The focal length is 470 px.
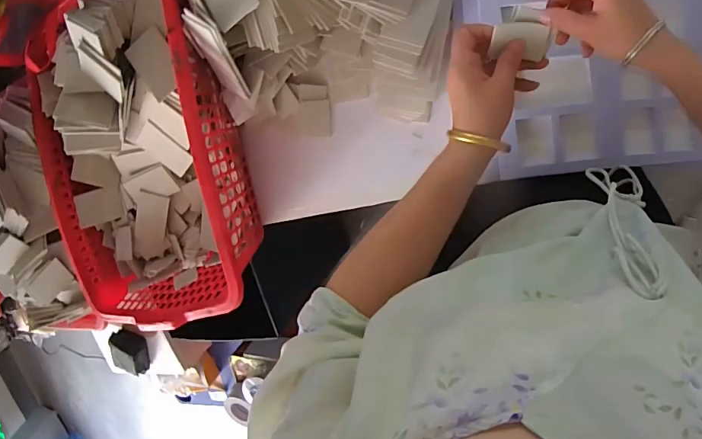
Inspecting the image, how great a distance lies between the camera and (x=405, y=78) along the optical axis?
21.34 inches

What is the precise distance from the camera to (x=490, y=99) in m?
0.390

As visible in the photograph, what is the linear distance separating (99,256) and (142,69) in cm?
34.4

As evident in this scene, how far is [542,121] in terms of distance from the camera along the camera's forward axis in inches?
19.10

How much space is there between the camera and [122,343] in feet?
4.545

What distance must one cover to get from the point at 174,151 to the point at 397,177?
32.6 centimetres

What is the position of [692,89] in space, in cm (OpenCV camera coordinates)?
(27.5, -11.0, 30.1)

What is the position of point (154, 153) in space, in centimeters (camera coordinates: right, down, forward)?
(-29.2, -8.8, 63.6)

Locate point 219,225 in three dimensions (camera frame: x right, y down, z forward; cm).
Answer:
(-16.3, 0.8, 55.7)

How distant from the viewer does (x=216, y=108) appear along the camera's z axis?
61.9 centimetres

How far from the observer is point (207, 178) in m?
0.558

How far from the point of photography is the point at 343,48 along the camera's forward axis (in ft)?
1.943

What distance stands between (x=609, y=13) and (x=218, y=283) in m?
0.583

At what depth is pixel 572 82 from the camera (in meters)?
0.458

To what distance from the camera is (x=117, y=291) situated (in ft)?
2.408
